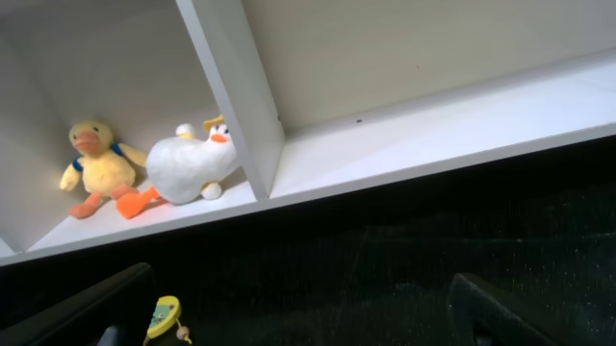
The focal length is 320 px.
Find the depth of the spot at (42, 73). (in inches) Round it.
16 in
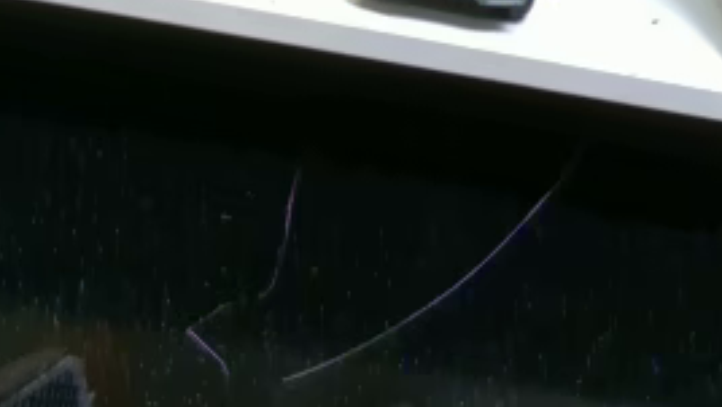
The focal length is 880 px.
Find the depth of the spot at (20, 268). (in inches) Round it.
13 in
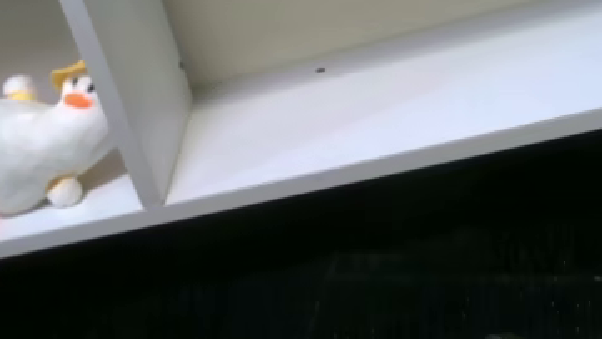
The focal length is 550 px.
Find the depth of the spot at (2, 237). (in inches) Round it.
13 in
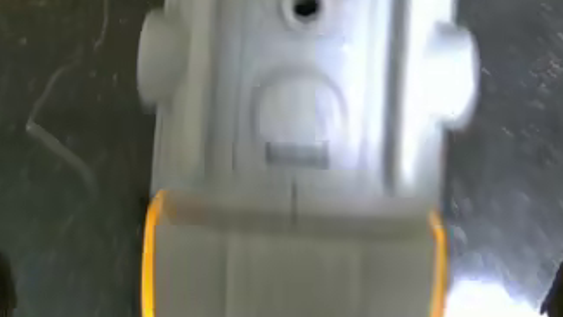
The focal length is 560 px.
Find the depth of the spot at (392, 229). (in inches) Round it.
3 in
